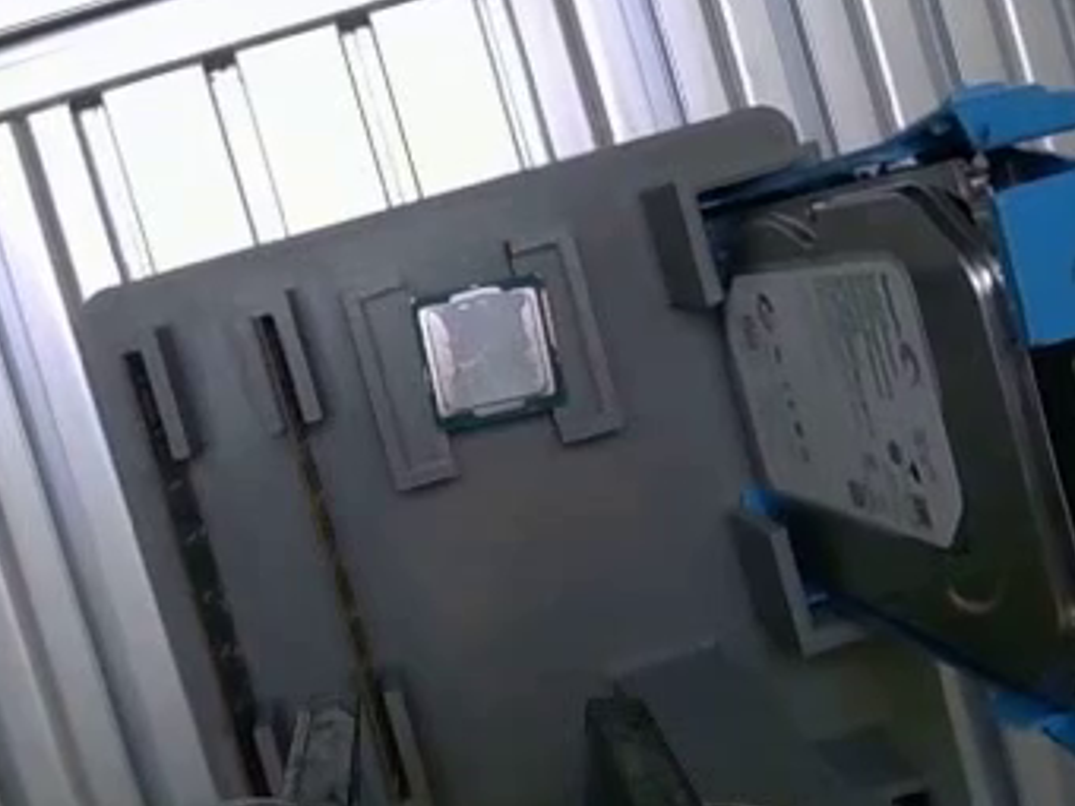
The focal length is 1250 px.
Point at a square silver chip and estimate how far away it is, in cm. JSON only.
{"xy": [488, 336], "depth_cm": 33.5}
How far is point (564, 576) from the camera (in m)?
0.349
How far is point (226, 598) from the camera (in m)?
0.348
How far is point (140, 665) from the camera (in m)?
0.356
